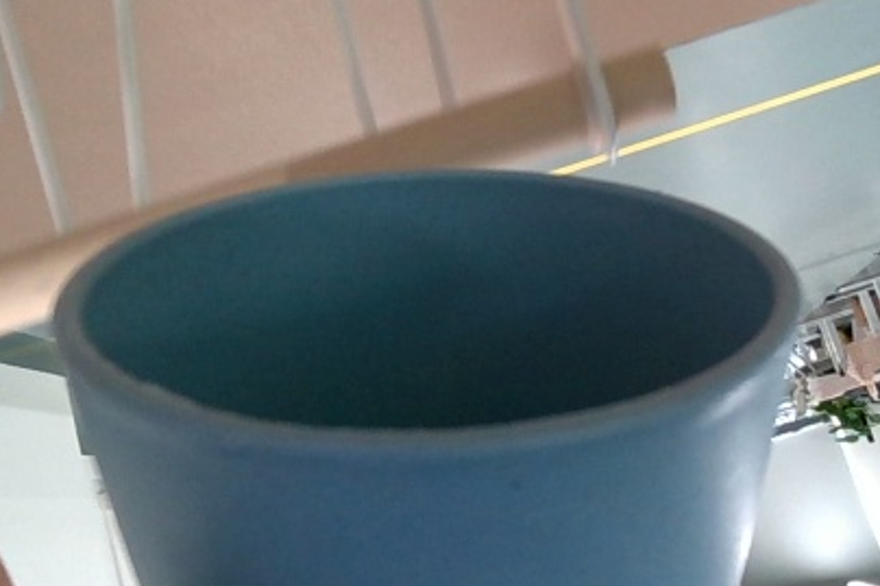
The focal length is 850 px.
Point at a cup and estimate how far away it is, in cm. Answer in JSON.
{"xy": [432, 521], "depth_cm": 7.0}
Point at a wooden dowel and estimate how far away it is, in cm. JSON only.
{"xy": [5, 297], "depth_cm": 15.6}
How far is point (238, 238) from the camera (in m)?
0.11
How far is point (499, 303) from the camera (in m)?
0.13
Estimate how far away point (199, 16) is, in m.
0.35
